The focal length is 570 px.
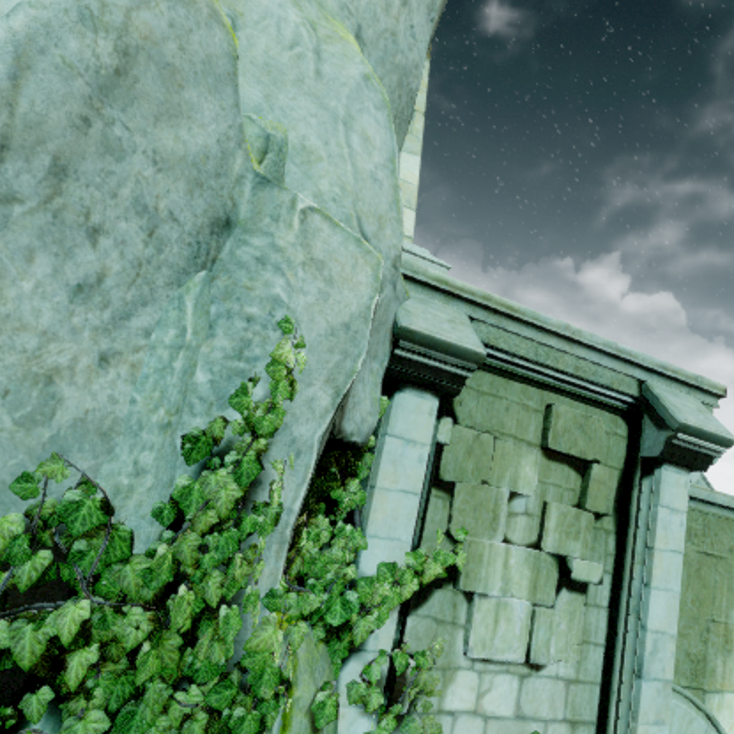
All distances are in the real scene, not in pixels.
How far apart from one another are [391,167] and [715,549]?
21.9 feet

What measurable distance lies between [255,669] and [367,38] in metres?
5.52

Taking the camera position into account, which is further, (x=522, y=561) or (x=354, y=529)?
(x=522, y=561)

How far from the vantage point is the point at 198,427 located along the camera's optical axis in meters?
2.94

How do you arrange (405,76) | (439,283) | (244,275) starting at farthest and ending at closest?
(405,76)
(439,283)
(244,275)

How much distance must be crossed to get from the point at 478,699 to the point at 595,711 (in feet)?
5.08

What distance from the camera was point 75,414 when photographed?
2711 millimetres

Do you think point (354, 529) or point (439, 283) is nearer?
point (354, 529)

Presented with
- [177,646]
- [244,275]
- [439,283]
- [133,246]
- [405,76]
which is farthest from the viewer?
[405,76]

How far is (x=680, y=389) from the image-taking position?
22.5 ft

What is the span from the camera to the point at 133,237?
2.91 m

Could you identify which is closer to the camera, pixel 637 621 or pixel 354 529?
pixel 354 529

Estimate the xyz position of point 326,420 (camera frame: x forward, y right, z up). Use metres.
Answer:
(3.51, -0.24, -0.33)

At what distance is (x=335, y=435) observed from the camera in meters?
4.22

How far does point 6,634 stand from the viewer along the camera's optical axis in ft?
7.55

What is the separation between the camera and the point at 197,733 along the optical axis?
269 cm

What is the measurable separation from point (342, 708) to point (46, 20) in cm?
498

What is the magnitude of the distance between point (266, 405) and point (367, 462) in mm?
2119

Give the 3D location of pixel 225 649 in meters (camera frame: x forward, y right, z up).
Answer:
(3.01, -0.73, -1.49)

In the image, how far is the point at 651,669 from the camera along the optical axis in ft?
19.4

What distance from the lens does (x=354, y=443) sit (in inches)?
175

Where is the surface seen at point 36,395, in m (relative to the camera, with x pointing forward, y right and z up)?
(2.58, -1.43, -0.13)

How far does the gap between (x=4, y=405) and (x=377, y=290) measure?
211cm
